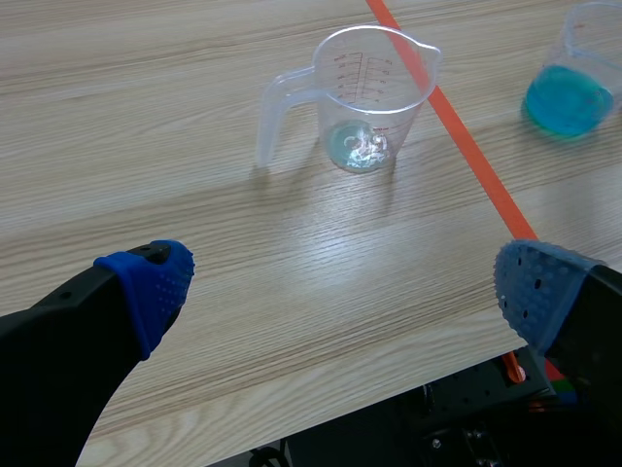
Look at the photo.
dist the surface at column 579, row 54 to the surface at column 162, row 253, in cm?
37.2 centimetres
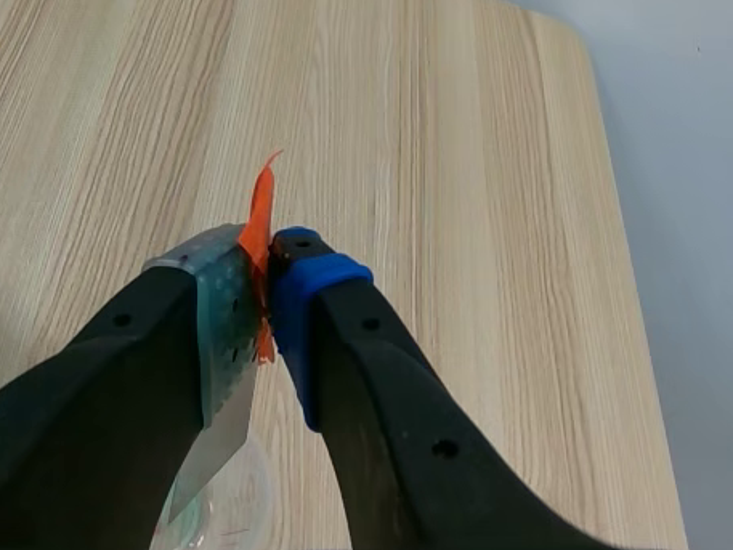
dist the surface at column 706, row 170 to the surface at column 523, row 50, in cm?
26.7 centimetres
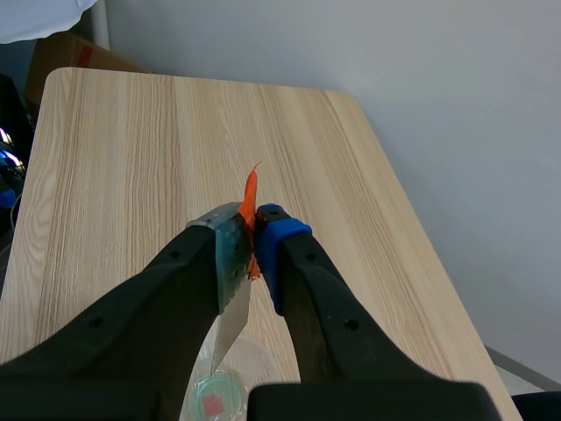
dist the surface at column 472, row 217 to the surface at column 273, row 144, in cm?
59.6 centimetres
